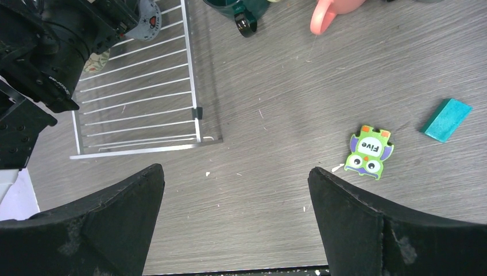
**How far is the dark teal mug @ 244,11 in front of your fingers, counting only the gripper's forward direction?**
0.27 metres

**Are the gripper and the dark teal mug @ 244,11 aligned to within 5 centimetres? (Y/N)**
Y

